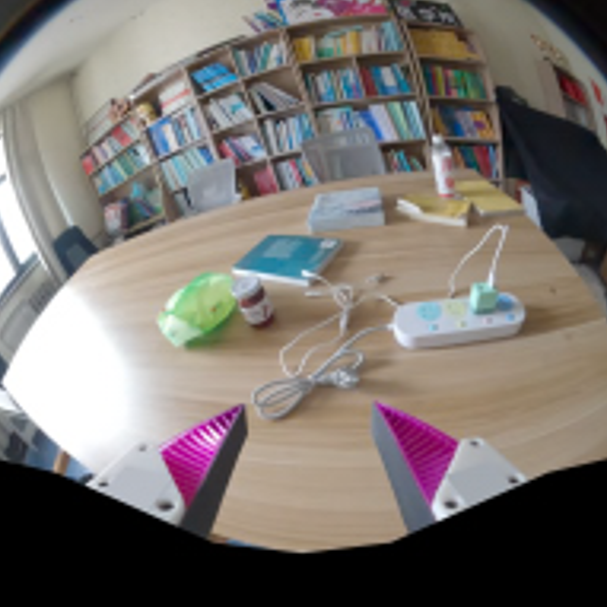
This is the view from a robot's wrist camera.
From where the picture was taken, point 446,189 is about 68.5 centimetres away.
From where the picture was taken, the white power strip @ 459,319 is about 36.9 centimetres away.
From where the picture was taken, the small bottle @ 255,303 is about 47.5 centimetres away.
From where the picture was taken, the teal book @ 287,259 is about 64.7 centimetres away.
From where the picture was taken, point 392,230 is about 66.5 centimetres away.
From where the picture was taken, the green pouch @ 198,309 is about 51.2 centimetres away.
